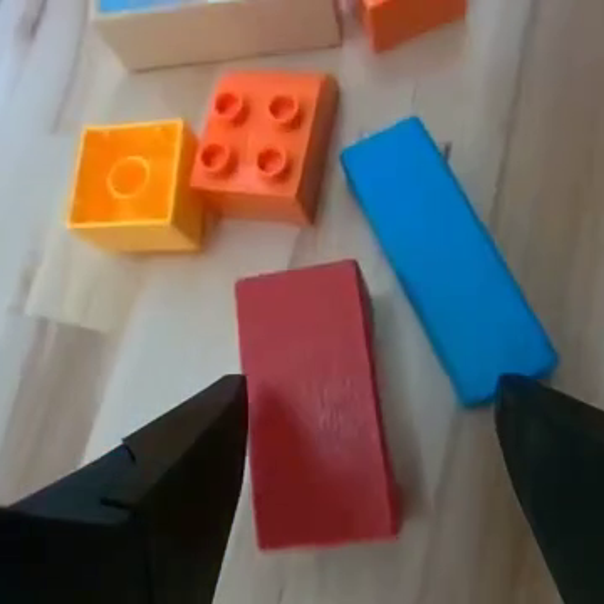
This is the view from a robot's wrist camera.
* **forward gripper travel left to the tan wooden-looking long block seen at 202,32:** 95 millimeters
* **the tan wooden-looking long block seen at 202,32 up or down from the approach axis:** up
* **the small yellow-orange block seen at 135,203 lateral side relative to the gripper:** left
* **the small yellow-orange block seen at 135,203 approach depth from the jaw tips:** 54 millimeters
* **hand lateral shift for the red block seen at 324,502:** left: 9 millimeters
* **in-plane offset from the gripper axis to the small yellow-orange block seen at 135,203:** left: 61 millimeters; up: 31 millimeters
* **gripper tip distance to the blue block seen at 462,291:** 41 millimeters
